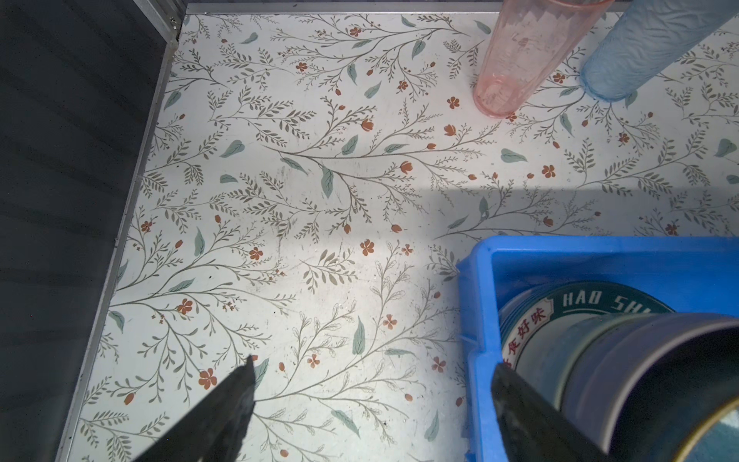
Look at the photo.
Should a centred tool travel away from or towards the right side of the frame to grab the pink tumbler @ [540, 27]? Towards
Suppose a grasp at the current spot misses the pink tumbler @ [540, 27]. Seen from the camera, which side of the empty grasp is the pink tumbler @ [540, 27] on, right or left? Right
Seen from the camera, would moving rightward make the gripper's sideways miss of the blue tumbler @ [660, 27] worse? No
